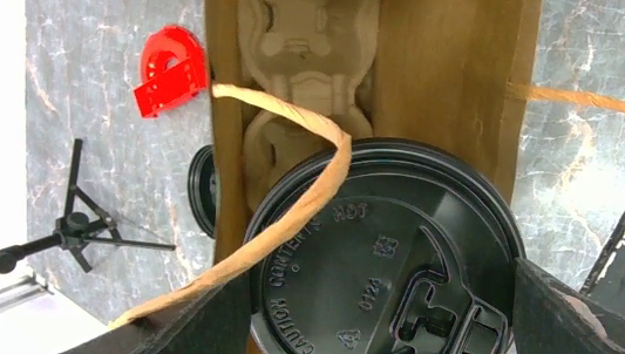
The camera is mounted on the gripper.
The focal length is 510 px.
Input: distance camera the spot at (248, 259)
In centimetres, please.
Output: 12.7 cm
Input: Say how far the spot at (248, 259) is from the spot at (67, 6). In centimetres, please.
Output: 61.3 cm
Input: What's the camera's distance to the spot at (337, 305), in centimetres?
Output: 14.6 cm
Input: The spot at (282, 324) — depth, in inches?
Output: 5.9 in
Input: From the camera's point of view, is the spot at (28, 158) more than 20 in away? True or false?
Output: true
